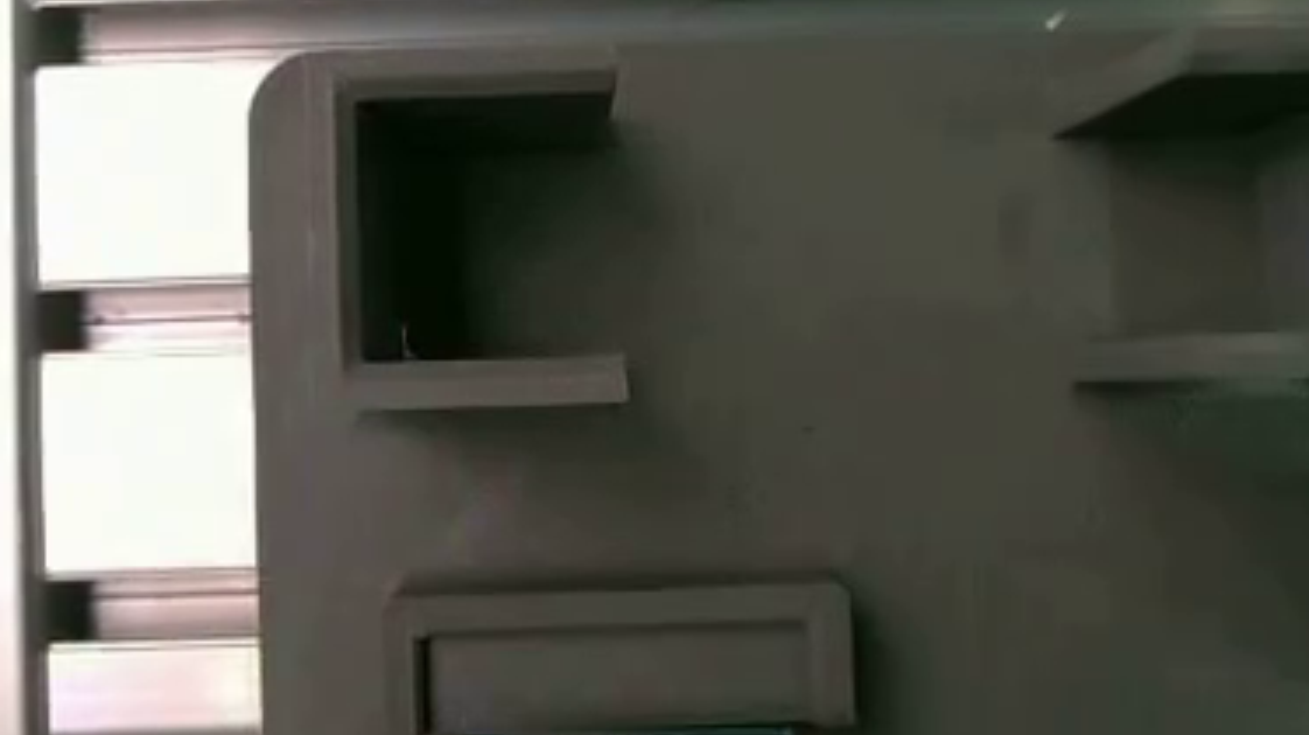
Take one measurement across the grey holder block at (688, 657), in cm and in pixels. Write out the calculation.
Physical span ≈ 5.7 cm
Edge pixels: (389, 665), (851, 653)
Span in pixels = √((851 − 389)² + (665 − 653)²) = 462 px
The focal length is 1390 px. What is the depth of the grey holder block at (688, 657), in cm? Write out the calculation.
Depth = focal length × physical span / span in pixels = 1390 × 5.7 / 462 = 17.1 cm
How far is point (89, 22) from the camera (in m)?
0.20
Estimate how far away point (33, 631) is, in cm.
19.0
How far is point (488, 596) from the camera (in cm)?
17.4
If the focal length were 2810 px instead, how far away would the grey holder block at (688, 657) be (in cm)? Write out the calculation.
Depth = focal length × physical span / span in pixels = 2810 × 5.7 / 462 = 34.7 cm
